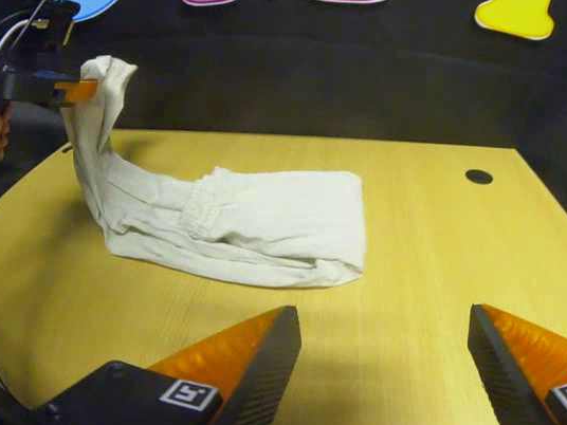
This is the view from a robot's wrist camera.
d(the spot at pixel (140, 293), the spot at pixel (167, 129)) (inches):
19.1
distance from camera to the spot at pixel (140, 293) (inches):
15.9
true distance the spot at pixel (205, 235) to the spot at pixel (314, 346) (inches):
8.7
the spot at pixel (396, 288) z-depth (inches):
15.1
the spot at pixel (396, 288) distance from the spot at pixel (405, 151) (inches):
14.8
camera range to the spot at pixel (205, 235) (inches):
18.2
additional distance the spot at pixel (167, 129) beyond the spot at pixel (314, 346) (inches):
16.5
